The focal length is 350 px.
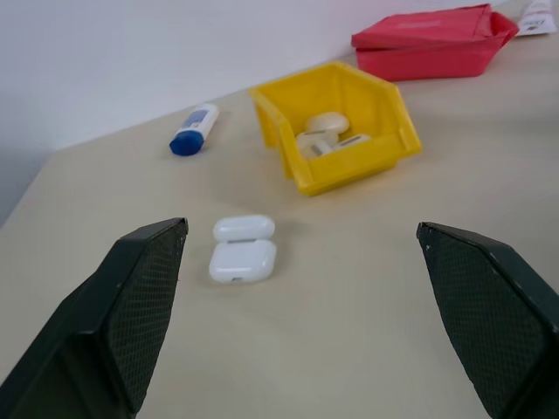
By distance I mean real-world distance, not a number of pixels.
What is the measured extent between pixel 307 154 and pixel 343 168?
5.1cm

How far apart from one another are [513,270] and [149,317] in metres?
0.075

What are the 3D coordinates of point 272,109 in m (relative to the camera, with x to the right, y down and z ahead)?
(-0.006, -0.109, 0.365)

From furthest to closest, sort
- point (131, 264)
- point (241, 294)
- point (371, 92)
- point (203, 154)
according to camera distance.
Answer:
point (203, 154) > point (371, 92) > point (241, 294) > point (131, 264)

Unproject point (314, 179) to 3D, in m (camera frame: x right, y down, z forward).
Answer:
(0.034, -0.030, 0.323)

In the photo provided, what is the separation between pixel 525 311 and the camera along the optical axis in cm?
6.1

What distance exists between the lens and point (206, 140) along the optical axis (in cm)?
57.4

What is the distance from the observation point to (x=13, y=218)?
1.654 ft

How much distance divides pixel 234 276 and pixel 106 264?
8.16 inches

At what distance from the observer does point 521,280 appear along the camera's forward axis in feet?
0.214

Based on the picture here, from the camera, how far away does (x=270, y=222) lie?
295 millimetres

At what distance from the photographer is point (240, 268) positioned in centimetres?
27.1

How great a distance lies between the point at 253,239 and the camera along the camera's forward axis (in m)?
0.296

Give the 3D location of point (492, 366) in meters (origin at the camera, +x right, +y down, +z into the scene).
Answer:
(0.043, 0.031, 0.068)

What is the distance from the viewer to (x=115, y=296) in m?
0.061

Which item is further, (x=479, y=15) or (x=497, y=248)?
(x=479, y=15)

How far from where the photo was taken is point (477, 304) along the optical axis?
0.240ft

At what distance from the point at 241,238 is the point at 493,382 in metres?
0.239

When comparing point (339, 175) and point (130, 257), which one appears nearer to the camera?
point (130, 257)

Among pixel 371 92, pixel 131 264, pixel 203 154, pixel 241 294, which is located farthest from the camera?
pixel 203 154

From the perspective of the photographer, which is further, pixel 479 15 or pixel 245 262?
pixel 479 15

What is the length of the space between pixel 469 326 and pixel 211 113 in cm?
55.0

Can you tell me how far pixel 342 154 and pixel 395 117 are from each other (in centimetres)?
6.4
